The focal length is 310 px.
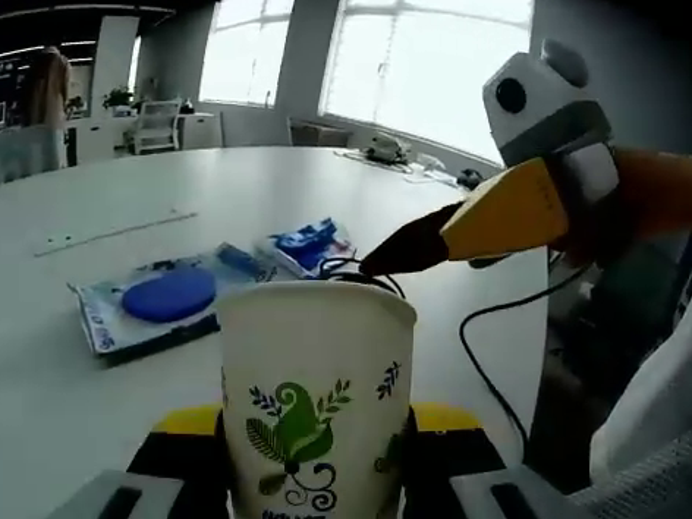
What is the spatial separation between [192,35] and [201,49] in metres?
0.486

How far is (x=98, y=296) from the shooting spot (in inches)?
9.21

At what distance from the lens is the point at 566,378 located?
1317mm

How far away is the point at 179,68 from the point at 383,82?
12.499 ft

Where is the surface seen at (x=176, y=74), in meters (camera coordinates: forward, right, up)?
(3.946, -2.753, 3.178)

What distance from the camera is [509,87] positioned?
0.147m

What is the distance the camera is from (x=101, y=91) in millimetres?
3332

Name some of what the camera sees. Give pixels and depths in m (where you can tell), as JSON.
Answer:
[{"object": "blue disc", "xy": [154, 298], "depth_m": 0.262}, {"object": "white table", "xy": [30, 405]}, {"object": "blue wrapped pack", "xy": [308, 241], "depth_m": 0.420}]

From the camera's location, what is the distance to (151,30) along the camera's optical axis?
405.5cm

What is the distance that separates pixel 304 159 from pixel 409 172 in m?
0.544

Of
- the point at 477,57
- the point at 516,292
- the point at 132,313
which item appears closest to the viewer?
the point at 132,313

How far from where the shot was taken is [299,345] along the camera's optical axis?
7.1cm

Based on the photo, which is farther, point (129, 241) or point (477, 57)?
point (477, 57)

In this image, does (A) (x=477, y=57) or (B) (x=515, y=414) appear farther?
(A) (x=477, y=57)

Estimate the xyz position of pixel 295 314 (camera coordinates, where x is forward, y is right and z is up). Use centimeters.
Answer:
(7.2, -1.2, -1.3)

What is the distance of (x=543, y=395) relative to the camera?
1.201m

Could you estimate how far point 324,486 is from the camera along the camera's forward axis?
65mm

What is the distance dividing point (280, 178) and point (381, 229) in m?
0.357
